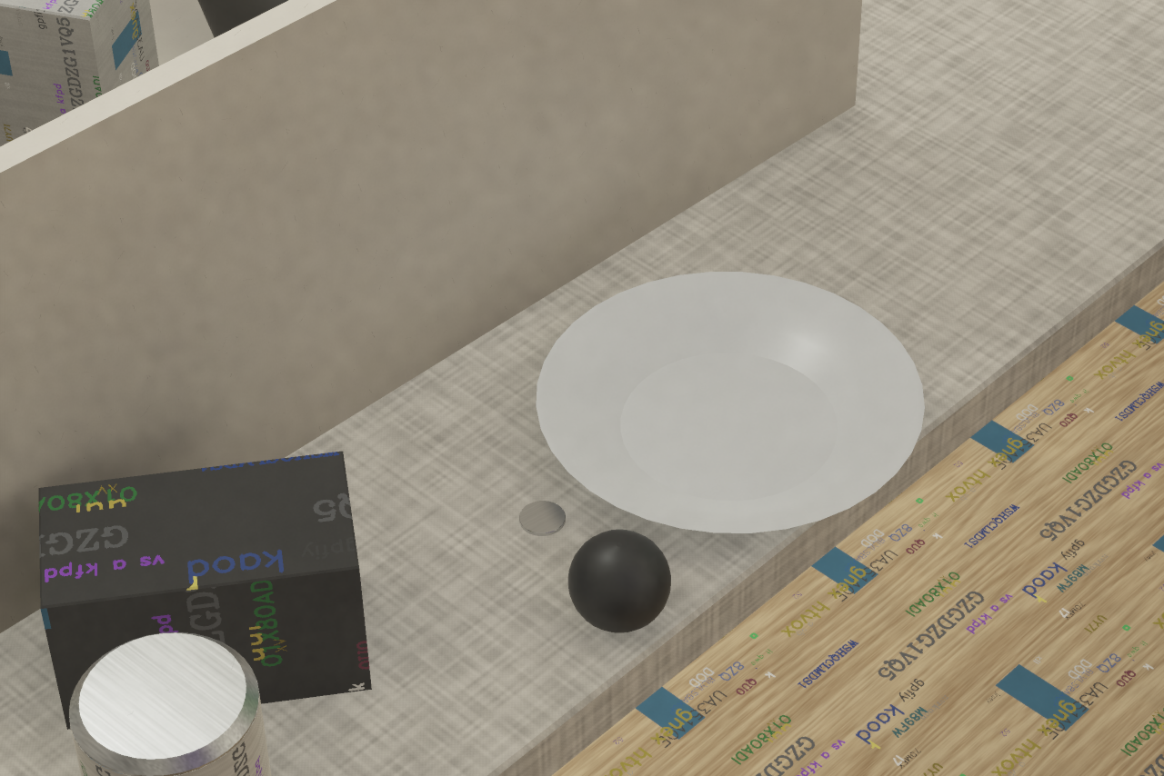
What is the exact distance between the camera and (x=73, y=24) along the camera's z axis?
3.612 feet

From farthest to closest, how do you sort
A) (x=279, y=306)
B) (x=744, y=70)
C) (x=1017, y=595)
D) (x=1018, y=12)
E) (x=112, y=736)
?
(x=1017, y=595) → (x=1018, y=12) → (x=744, y=70) → (x=279, y=306) → (x=112, y=736)

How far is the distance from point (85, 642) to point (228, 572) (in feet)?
0.207

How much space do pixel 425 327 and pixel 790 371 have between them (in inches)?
6.65

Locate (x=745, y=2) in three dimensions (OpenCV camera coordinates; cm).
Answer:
(7.8, -18.4, 126.4)

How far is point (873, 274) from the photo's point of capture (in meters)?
1.276

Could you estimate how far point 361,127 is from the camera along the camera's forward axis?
1.114 m

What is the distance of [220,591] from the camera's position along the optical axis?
1032mm

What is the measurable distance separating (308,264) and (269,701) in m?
0.189

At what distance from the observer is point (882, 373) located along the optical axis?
47.22 inches

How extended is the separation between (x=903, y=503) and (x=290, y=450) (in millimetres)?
1219

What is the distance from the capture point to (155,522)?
1055 mm

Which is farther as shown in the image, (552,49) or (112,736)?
(552,49)

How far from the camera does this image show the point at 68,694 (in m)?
1.057

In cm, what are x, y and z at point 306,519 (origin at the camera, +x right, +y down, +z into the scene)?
(-11.0, 5.2, 105.6)

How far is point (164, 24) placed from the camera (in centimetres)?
143.6

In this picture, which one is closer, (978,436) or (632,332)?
(632,332)
